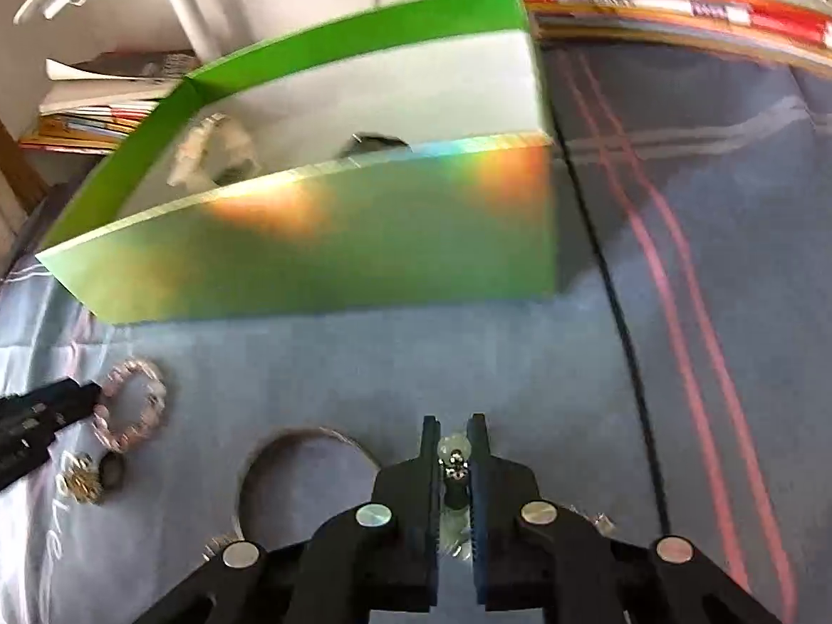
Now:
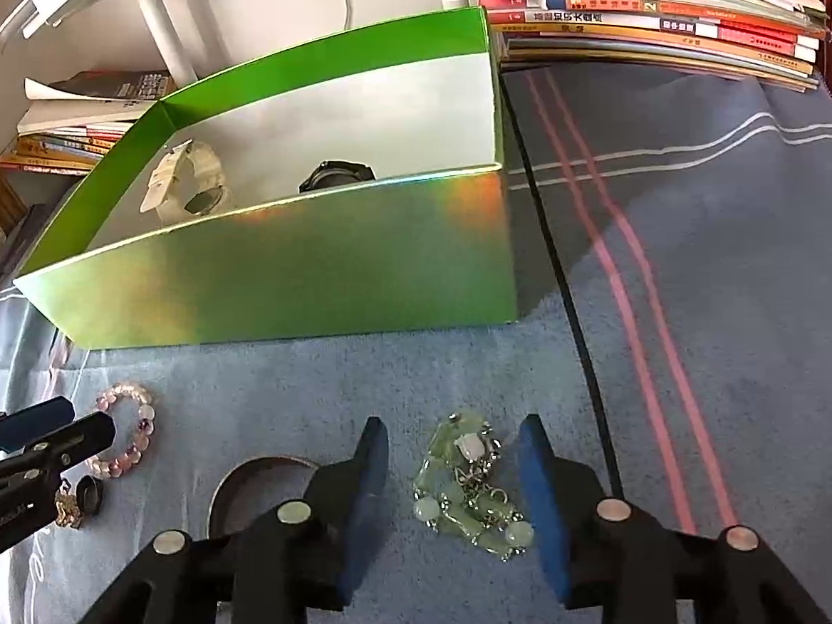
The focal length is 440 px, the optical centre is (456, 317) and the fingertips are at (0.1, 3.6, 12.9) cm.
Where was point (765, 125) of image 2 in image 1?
[797, 111]
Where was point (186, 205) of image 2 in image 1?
[215, 179]
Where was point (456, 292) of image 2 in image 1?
[492, 265]
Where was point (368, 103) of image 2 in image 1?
[401, 79]
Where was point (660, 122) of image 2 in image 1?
[693, 105]
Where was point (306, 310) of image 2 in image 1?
[337, 282]
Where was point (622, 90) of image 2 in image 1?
[656, 72]
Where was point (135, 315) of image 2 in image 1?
[161, 289]
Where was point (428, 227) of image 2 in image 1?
[465, 200]
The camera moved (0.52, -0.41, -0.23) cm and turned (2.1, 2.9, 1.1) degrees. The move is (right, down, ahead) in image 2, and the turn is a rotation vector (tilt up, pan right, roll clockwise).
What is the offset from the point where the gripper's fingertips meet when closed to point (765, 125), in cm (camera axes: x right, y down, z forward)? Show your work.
In image 1: (797, 111)
Lens distortion: too large to triangulate
Estimated depth ≈ 20.3 cm
Right of the camera ≈ 19.2 cm
Down from the camera ≈ -12.0 cm
From the fingertips = (right, down, depth) − fingertips = (19.2, -12.0, 20.3) − (0.1, 3.6, 12.9) = (19.1, -15.6, 7.4) cm
Between the fingers? no
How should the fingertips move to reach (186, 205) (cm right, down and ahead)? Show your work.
In image 1: (215, 179)
Lens distortion: too large to triangulate
Estimated depth ≈ 23.2 cm
Right of the camera ≈ -17.0 cm
Down from the camera ≈ -7.0 cm
From the fingertips = (right, down, depth) − fingertips = (-17.0, -7.0, 23.2) − (0.1, 3.6, 12.9) = (-17.1, -10.6, 10.3) cm
Between the fingers? no
